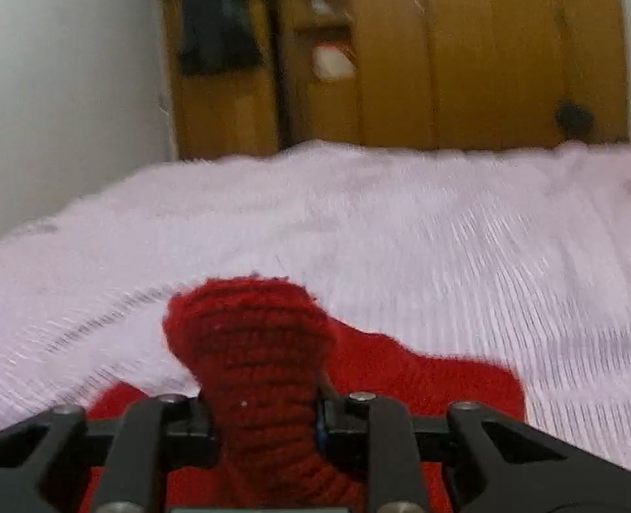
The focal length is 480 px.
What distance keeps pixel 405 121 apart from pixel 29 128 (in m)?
1.993

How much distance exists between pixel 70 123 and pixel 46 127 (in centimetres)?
20.4

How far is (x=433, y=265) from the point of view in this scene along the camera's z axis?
0.593 meters

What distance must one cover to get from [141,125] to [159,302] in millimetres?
2846

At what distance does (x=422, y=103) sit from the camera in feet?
8.324

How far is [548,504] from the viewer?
0.057 meters

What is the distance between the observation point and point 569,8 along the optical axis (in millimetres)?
2194

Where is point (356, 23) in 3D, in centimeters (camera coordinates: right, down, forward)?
(25.1, -129.6, 247.3)

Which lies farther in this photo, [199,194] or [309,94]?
[309,94]

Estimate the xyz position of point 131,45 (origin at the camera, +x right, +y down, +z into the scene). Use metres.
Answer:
(-1.203, -1.435, 2.858)

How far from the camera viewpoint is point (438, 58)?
2.436 m

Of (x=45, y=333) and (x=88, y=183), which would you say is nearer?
(x=45, y=333)

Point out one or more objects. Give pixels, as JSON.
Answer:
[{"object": "red garment", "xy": [254, 360]}]

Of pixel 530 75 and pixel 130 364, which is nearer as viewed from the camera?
pixel 130 364

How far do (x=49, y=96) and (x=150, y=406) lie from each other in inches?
103.10

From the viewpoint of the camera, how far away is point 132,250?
28.47 inches

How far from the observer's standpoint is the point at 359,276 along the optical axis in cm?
57.9

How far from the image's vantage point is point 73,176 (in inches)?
93.61
